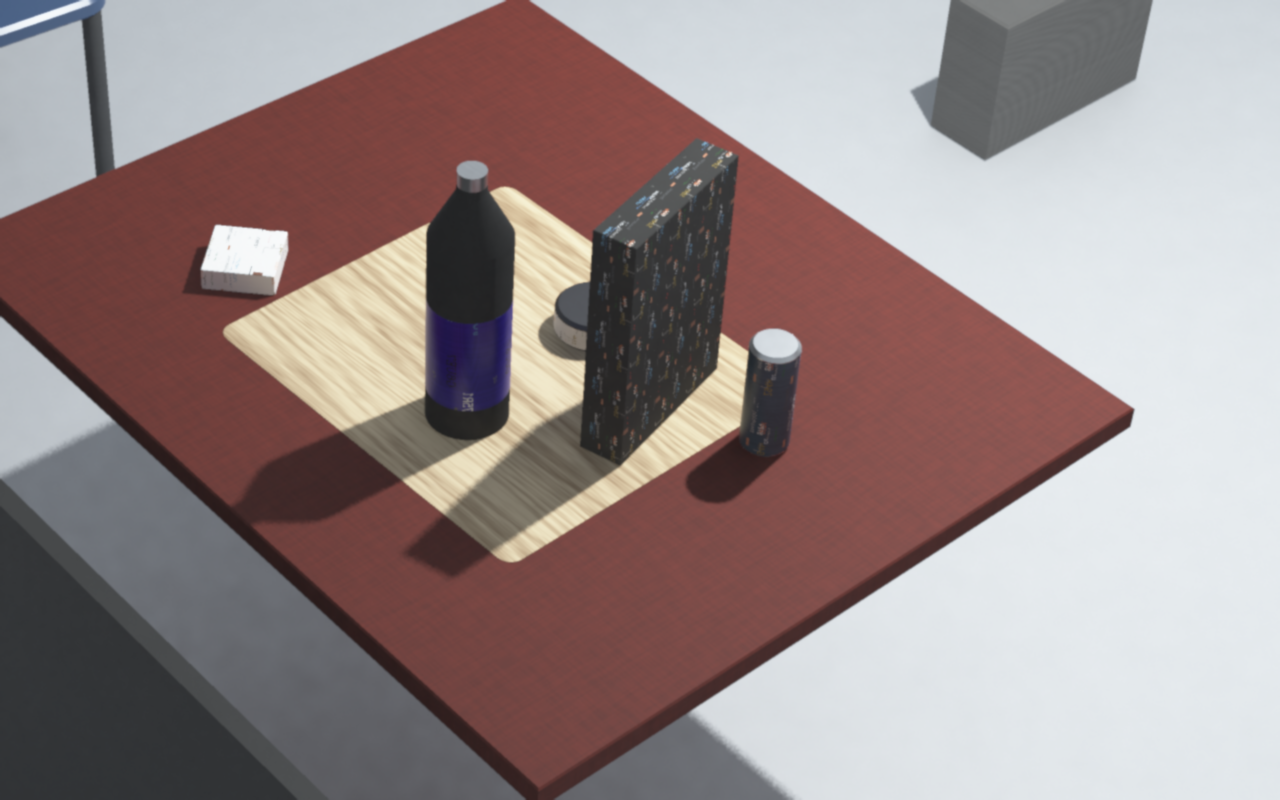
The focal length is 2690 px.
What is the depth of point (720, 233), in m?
2.728
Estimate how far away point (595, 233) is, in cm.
258.2
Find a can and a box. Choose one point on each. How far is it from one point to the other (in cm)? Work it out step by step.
Can: at (769, 392), depth ≈ 270.9 cm
Box: at (244, 260), depth ≈ 292.1 cm
Gap in the image plane ≈ 57.7 cm
Depth gap = 292.1 - 270.9 = 21.2 cm
Total distance = √(gap in the image plane² + depth gap²) = √(57.7² + 21.2²) = 61.5 cm
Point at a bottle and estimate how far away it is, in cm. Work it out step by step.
Location: (469, 311)
Edges: (425, 299), (512, 301)
Size in the image = √((512 - 425)² + (301 - 299)²) = 87 px
Actual size ≈ 8.6 cm
Distance = focal length × actual size / size in the image = 2690 × 8.6 / 87 = 265.9 cm
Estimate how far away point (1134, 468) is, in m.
3.771
